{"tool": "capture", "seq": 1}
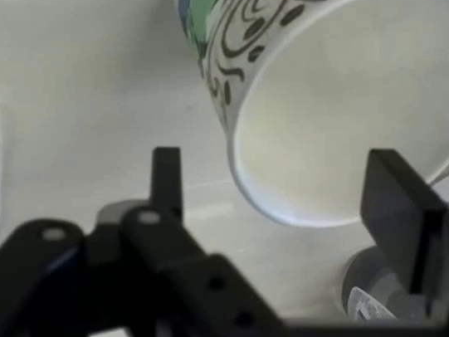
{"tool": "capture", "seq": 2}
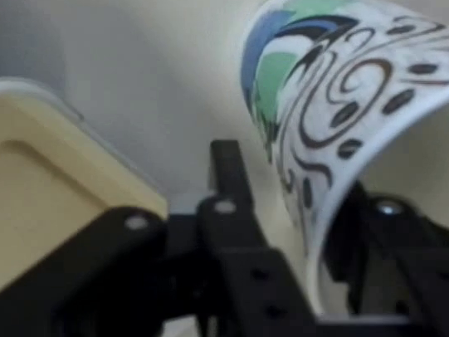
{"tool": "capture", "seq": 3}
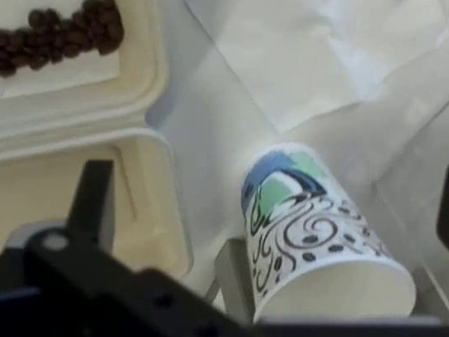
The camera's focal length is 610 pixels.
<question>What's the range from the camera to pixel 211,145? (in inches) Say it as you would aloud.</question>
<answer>Sixteen inches</answer>
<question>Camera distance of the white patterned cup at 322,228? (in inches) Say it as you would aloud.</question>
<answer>Thirteen inches</answer>
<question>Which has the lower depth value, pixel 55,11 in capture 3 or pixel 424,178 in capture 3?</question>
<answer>Pixel 55,11 in capture 3</answer>
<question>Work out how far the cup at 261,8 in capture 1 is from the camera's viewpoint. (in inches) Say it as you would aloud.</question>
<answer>Seven inches</answer>
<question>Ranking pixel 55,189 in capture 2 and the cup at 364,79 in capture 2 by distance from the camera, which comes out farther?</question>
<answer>Pixel 55,189 in capture 2</answer>
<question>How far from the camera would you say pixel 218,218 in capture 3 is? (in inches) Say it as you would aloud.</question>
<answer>Seventeen inches</answer>
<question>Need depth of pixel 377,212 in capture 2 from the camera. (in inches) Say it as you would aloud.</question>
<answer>Five inches</answer>
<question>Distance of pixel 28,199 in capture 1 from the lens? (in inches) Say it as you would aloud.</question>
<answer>Twelve inches</answer>
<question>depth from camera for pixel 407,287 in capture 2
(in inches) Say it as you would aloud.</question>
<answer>Four inches</answer>
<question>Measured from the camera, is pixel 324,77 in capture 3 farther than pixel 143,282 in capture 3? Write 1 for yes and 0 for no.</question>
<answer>1</answer>
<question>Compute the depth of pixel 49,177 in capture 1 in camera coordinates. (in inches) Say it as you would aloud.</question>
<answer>Twelve inches</answer>
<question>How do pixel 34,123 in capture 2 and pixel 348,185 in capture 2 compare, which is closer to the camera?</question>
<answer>Pixel 348,185 in capture 2</answer>
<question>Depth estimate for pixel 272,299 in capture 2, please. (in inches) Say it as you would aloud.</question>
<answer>Four inches</answer>
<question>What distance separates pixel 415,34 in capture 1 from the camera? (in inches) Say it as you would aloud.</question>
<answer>Eight inches</answer>
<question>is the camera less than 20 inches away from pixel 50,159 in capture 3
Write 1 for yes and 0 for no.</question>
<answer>1</answer>
